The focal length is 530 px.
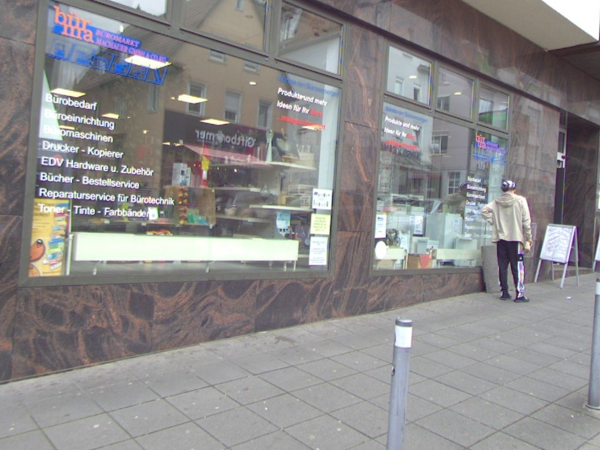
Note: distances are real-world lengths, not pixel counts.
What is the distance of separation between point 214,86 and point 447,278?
5.34m

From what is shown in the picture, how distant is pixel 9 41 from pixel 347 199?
12.2 feet

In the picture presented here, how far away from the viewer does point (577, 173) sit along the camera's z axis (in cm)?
1152

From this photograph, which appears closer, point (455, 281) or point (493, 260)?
point (455, 281)

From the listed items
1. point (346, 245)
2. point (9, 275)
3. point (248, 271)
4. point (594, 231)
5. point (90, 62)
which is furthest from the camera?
point (594, 231)

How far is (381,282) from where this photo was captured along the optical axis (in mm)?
6655

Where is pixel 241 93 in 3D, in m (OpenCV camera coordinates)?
(-1.14, -2.47, 10.23)

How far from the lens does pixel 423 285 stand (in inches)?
284

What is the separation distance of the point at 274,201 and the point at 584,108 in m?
7.27

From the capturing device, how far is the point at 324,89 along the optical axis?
581 cm

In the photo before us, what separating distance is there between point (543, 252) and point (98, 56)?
8196mm

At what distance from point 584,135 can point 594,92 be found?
45.5 inches

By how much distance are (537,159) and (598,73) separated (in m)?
2.84

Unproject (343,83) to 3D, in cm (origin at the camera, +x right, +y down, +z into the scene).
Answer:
(49, -153, 596)

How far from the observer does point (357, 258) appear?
20.3 ft

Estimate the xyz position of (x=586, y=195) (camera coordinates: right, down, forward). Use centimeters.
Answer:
(601, -60, 1146)

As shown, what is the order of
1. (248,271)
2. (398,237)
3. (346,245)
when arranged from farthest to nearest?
(398,237) > (346,245) > (248,271)

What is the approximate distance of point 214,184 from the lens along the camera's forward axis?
715cm

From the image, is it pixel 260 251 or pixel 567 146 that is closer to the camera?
pixel 260 251

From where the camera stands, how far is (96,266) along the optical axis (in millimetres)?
4382

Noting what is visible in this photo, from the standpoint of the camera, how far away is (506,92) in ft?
28.9

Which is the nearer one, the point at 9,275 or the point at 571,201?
the point at 9,275

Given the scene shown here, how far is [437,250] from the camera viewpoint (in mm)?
7689
